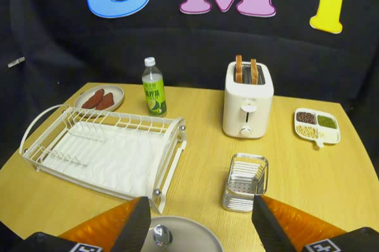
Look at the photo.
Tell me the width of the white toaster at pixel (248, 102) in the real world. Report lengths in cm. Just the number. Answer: 11.8
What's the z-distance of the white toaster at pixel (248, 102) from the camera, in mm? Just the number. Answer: 487
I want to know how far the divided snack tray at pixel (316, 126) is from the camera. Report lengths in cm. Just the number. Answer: 57.6
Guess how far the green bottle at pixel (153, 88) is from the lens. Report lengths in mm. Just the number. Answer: 574
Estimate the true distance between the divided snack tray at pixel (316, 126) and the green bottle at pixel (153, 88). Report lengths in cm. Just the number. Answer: 50.7
